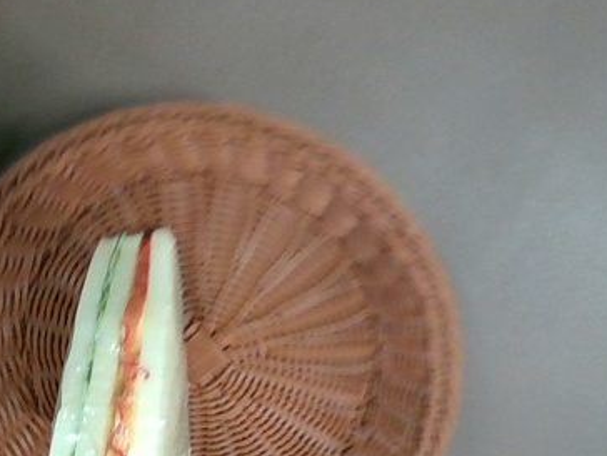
Let me know whether pixel (79, 326) is farther from the camera than 67 centimetres. Write 1 for yes and 0 for no.

0

Find the distance between pixel (59, 29) and the camera. (Unit: cm) Reply in plain English.

Its depth is about 37 centimetres.

If I'm looking through this camera, how far away is pixel (466, 251) (cm)? Reply in plain English.

Depth: 40 centimetres.

Depth reading at pixel (45, 354) (cm)? Reply in plain English.

It's roughly 38 centimetres from the lens.

From the camera, how far is pixel (2, 126) (cm)? Reply in plain English.

Close to 38 centimetres.

If I'm looking through this camera, how far away is pixel (311, 164) (cm)? Reply in plain English.

Approximately 34 centimetres.

